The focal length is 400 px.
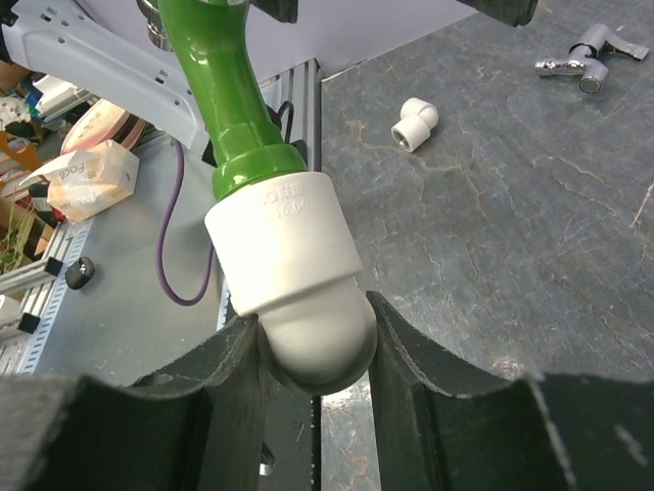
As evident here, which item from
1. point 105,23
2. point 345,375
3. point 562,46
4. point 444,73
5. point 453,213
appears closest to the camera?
point 345,375

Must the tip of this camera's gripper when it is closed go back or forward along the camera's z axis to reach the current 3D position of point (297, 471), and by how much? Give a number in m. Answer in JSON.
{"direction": "forward", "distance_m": 0.198}

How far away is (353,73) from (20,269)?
0.68 m

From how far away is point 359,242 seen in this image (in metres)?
0.45

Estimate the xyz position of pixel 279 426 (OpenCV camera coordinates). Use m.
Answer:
(-0.043, 0.169, 0.375)

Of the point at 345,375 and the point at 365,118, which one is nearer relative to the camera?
the point at 345,375

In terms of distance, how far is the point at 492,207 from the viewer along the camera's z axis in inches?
15.71

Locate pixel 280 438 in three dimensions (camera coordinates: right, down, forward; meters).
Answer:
(-0.041, 0.177, 0.368)

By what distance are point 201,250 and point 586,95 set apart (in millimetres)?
499

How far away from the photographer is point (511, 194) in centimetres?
39.6

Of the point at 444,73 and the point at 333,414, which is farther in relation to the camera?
the point at 444,73

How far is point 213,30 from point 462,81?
1.556 ft

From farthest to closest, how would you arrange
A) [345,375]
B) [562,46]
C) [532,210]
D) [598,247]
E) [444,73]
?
[444,73] → [562,46] → [532,210] → [598,247] → [345,375]

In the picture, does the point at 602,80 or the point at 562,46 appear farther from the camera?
the point at 562,46

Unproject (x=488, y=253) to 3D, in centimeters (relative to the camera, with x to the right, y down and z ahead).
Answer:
(15.4, 0.6, 37.5)

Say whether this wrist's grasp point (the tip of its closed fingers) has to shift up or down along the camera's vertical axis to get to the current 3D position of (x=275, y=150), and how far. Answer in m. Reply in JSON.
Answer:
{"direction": "up", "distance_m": 0.047}

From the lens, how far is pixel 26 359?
1.999 feet

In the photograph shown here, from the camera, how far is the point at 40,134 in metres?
3.50

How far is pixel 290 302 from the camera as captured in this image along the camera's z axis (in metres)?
0.10

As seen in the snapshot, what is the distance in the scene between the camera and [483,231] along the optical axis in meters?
0.39

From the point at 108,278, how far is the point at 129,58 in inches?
14.38

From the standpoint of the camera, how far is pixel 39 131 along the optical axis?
3.51 metres

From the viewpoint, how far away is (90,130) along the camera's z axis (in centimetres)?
83.6

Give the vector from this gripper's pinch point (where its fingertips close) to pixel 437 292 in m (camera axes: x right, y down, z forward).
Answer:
(0.108, 0.022, 0.229)

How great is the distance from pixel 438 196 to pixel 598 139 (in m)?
0.16

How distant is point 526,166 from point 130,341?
52.3 cm

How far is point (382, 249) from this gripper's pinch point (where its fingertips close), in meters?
0.29
